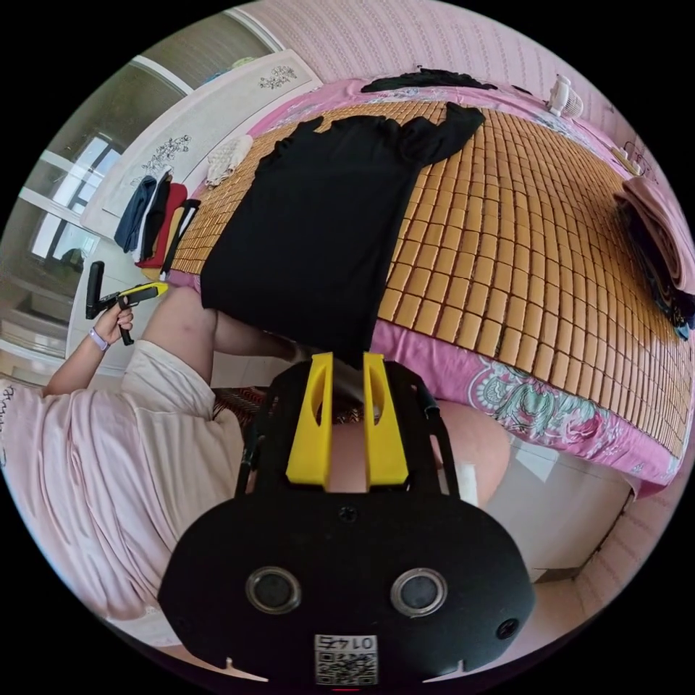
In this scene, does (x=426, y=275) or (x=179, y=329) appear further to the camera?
(x=179, y=329)

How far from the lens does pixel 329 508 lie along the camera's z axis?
0.04 meters

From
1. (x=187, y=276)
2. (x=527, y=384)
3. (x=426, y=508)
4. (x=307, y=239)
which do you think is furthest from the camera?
(x=187, y=276)

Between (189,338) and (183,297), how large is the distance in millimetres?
147

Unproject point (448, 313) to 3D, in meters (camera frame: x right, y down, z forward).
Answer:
(0.124, -0.051, 0.231)

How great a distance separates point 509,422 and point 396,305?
0.23 m

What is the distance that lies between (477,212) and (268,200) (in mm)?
451

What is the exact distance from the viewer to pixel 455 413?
0.22 m

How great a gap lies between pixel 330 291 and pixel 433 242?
6.70 inches

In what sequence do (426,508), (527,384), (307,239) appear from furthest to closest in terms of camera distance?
1. (307,239)
2. (527,384)
3. (426,508)

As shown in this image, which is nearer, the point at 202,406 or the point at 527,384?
the point at 527,384

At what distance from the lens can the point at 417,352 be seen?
0.25 m

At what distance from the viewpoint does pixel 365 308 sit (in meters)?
0.27

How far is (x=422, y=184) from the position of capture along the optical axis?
0.28 m

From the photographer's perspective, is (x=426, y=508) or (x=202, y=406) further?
(x=202, y=406)

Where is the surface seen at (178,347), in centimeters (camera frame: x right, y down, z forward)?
(-41.0, -1.6, 38.8)

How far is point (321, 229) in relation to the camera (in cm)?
31.7

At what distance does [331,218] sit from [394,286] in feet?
0.60

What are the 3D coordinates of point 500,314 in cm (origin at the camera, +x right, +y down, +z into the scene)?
(18.9, -4.9, 20.7)

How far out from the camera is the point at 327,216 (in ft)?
1.04

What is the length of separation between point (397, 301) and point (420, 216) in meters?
0.16

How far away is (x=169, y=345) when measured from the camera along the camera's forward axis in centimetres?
37.1

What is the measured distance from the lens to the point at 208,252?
1.542 ft
